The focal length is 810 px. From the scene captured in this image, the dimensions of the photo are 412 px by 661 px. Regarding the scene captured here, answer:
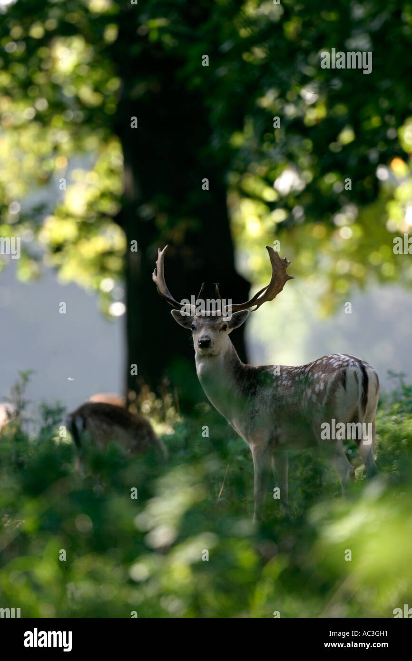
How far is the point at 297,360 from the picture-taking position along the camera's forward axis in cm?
7862

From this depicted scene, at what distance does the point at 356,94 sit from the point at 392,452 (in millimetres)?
5162

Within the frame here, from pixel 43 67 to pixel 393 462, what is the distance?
12.4m

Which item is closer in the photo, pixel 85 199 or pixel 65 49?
pixel 65 49

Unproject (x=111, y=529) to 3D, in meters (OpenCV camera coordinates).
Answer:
(-0.43, 0.90, 3.68)

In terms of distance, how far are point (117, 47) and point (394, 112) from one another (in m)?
5.93

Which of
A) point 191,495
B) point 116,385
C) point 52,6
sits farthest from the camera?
point 116,385

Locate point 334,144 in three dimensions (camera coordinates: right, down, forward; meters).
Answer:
(1.53, -2.21, 9.68)

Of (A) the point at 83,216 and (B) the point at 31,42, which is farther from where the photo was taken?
(A) the point at 83,216

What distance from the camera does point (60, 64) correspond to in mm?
14234

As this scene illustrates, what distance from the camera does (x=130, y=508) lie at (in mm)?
3484

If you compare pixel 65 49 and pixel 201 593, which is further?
pixel 65 49

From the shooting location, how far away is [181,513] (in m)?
3.23

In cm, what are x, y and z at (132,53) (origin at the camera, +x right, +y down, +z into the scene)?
(-105, -394, 1158)

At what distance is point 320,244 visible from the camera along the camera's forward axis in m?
19.8

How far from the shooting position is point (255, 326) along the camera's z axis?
68625 millimetres

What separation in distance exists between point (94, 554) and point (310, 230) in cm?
1415

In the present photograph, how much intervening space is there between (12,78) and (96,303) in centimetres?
5848

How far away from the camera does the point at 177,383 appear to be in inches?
209

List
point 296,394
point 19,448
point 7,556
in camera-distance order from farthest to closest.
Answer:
1. point 19,448
2. point 296,394
3. point 7,556

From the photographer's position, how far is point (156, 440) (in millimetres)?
7523

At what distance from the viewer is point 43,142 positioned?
17.5 meters
